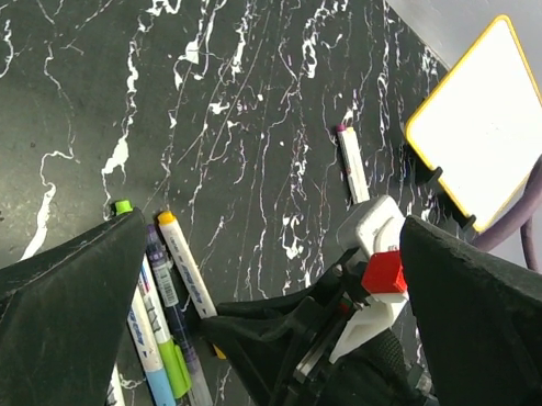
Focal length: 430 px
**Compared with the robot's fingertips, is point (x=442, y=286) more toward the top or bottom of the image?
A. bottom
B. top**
A

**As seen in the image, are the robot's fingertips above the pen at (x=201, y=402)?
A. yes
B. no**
A

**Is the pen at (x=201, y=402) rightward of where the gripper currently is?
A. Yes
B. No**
B

